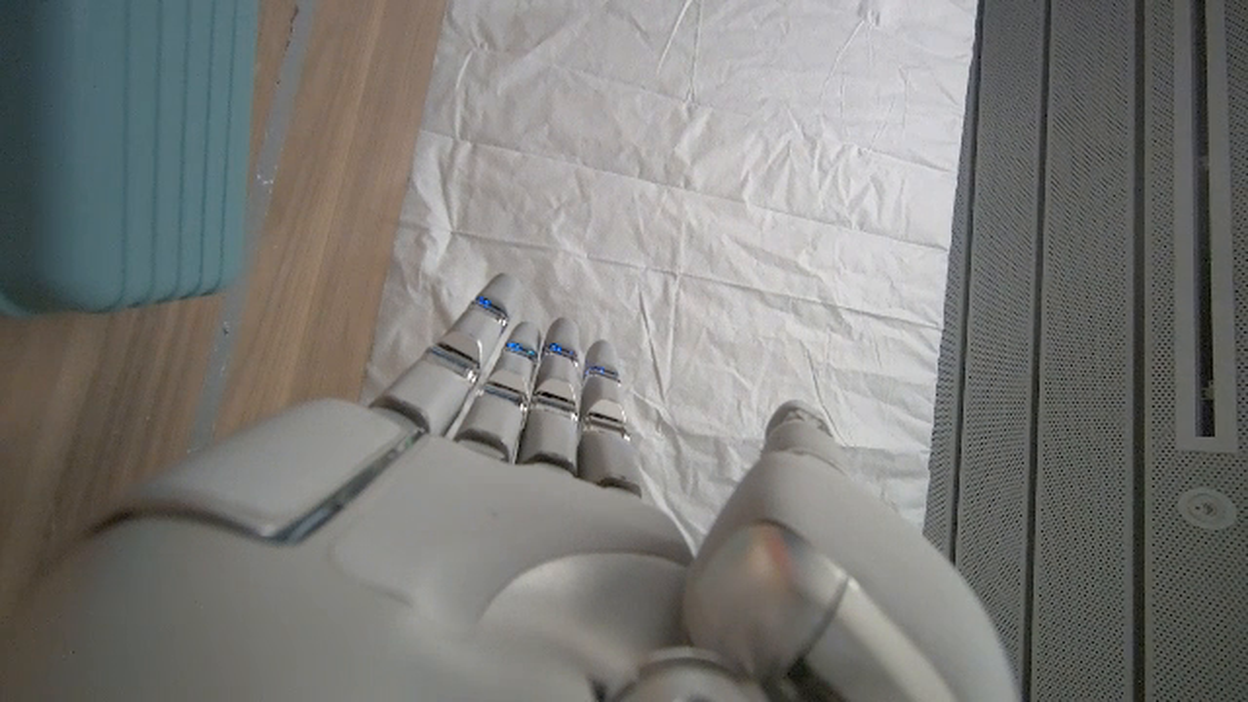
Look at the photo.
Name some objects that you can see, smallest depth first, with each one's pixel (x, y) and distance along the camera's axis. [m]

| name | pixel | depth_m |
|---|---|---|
| white crumpled sheet | [749, 199] | 0.634 |
| grey perforated metal panel | [1083, 550] | 1.043 |
| grey perforated metal panel | [995, 459] | 1.256 |
| grey perforated metal panel | [938, 525] | 1.372 |

